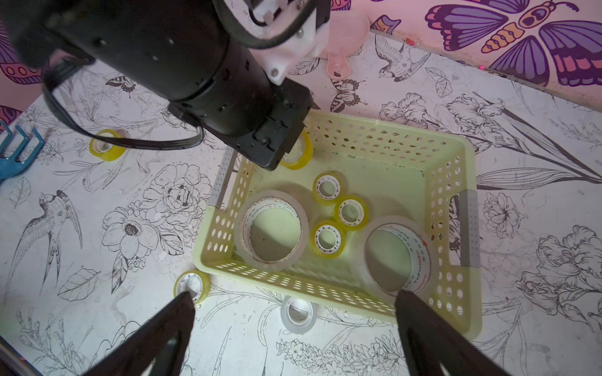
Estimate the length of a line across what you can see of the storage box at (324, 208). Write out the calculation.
Physical size: about 29.9 cm
Edge pixels: (214, 185), (479, 241)
Size in pixels = sqrt((479 - 214)^2 + (241 - 185)^2) = 271 px
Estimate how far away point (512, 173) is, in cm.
33.2
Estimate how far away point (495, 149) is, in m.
0.346
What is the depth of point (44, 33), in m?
0.072
